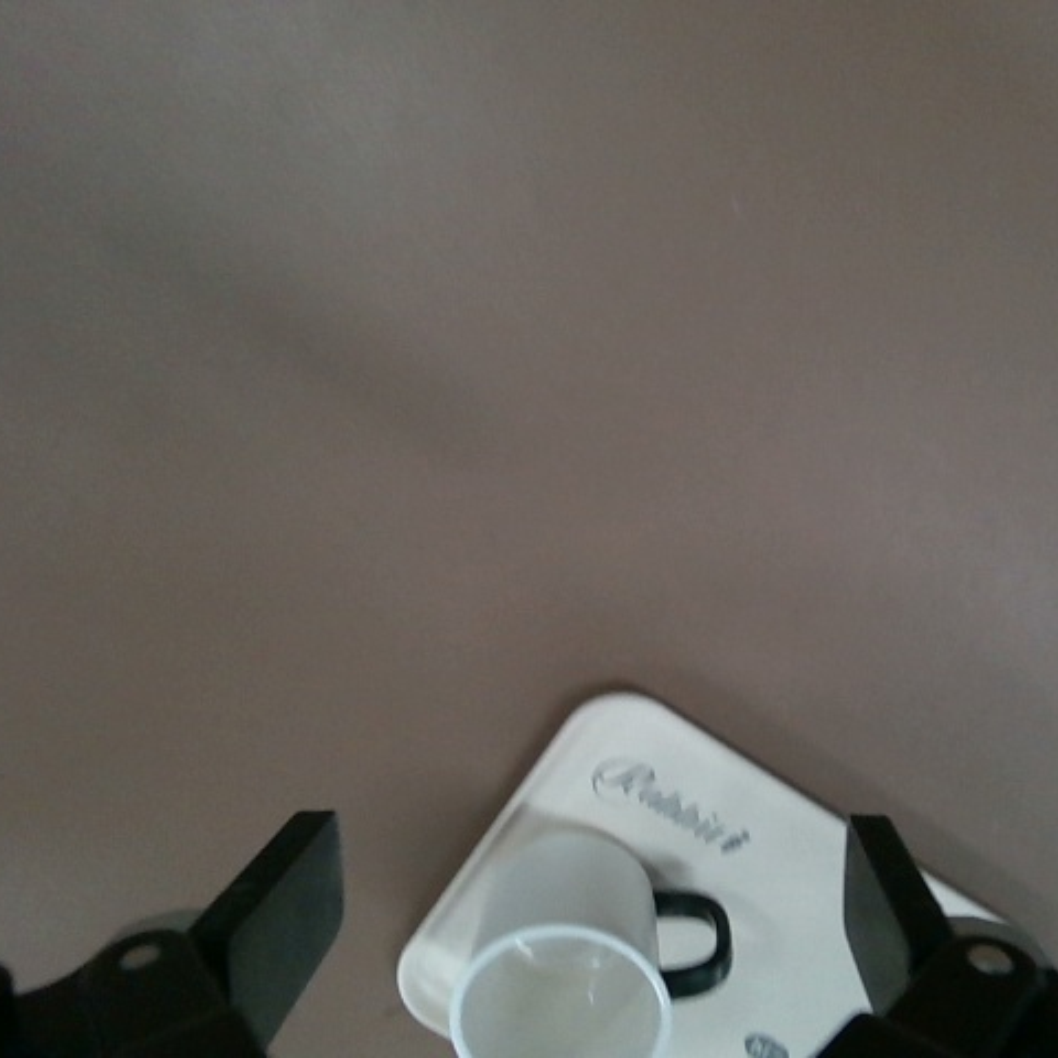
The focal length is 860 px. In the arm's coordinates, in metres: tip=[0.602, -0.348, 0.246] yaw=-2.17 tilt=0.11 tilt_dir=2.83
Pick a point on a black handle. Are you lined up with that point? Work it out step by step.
Black handle: pixel (686, 981)
Where the gripper would land: (608, 564)
Gap right in the picture ≈ 0.036 m
Gap up in the picture ≈ -0.224 m
Picture right, in the arm's axes = (cos(yaw), sin(yaw)) = (cos(-2.17), sin(-2.17)) = (-0.564, -0.826)
Picture up, in the arm's axes = (-sin(yaw), cos(yaw)) = (0.826, -0.564)
Move = gap right × picture right + gap up × picture up = 0.036 × (-0.564, -0.826) + (-0.224) × (0.826, -0.564) = (-0.205, 0.097) m
New position = tip + move = (0.602, -0.348) + (-0.205, 0.097) = (0.397, -0.251) m
Length of the move = √((-0.205)² + 0.097²) = 0.227 m
Lined up (within 0.02 m)? 0.227 ≥ 0.02, so no
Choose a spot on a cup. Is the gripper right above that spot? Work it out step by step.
Cup: pixel (602, 986)
Where the gripper would land: (608, 564)
Gap right in the picture ≈ -0.009 m
Gap up in the picture ≈ -0.231 m
Picture right, in the arm's axes = (cos(yaw), sin(yaw)) = (cos(-2.17), sin(-2.17)) = (-0.564, -0.826)
Picture up, in the arm's axes = (-sin(yaw), cos(yaw)) = (0.826, -0.564)
Move = gap right × picture right + gap up × picture up = -0.009 × (-0.564, -0.826) + (-0.231) × (0.826, -0.564) = (-0.186, 0.138) m
New position = tip + move = (0.602, -0.348) + (-0.186, 0.138) = (0.416, -0.210) m
Length of the move = √((-0.186)² + 0.138²) = 0.232 m
Lined up (within 0.02 m)? 0.232 ≥ 0.02, so no
